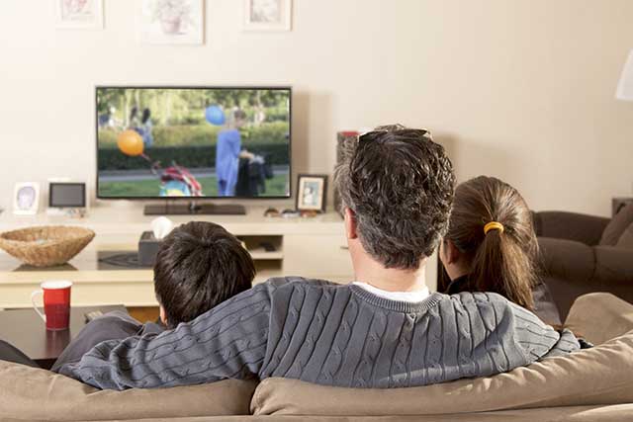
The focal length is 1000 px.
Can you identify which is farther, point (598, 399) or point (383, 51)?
point (383, 51)

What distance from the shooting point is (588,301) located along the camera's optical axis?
8.13 feet

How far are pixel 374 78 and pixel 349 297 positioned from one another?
13.1 feet

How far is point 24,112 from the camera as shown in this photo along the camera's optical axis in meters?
5.55

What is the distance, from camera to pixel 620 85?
18.1 feet

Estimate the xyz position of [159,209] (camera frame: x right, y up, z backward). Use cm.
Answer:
(-88, 1, -561)

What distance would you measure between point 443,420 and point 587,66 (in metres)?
4.48

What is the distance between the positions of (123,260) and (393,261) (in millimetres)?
2858

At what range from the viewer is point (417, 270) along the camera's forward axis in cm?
190

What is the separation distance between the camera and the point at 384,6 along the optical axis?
5652mm

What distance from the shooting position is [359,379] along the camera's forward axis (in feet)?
5.93

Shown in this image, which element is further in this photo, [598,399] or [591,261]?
[591,261]

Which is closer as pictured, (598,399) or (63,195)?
(598,399)

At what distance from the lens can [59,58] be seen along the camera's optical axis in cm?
552

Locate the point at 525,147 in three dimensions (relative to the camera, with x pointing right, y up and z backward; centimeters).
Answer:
(123, 37, -589)

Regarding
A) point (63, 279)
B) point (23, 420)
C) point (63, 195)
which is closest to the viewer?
point (23, 420)

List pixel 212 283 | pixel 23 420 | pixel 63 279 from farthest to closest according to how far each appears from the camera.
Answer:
1. pixel 63 279
2. pixel 212 283
3. pixel 23 420

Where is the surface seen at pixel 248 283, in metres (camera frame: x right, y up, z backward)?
(-0.16, -0.17, -2.36)

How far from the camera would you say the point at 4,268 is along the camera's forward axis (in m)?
4.28

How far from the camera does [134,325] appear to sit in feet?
8.61

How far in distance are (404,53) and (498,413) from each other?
13.5ft

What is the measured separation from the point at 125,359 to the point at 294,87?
3.91m

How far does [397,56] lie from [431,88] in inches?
10.7
